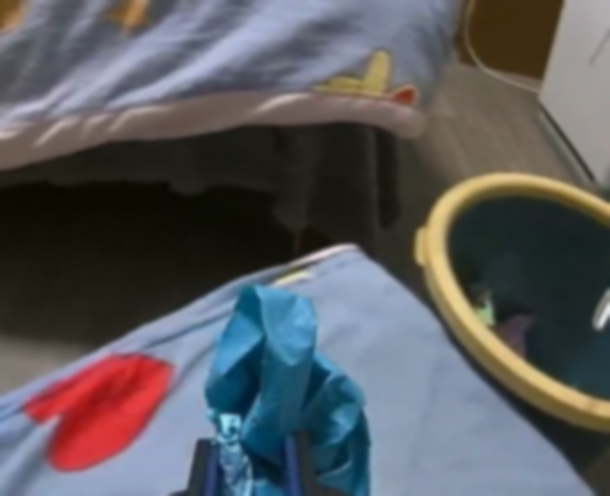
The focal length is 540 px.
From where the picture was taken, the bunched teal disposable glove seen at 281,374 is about 0.111 m away.
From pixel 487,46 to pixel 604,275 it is 1.110 m.
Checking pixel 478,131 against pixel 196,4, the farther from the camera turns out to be pixel 478,131.
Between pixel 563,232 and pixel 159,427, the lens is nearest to pixel 159,427.
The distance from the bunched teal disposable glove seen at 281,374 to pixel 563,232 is 0.463 m.
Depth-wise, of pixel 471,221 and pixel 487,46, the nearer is pixel 471,221.
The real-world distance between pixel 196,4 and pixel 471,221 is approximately 0.309 m.
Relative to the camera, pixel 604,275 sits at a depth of 0.481 m.
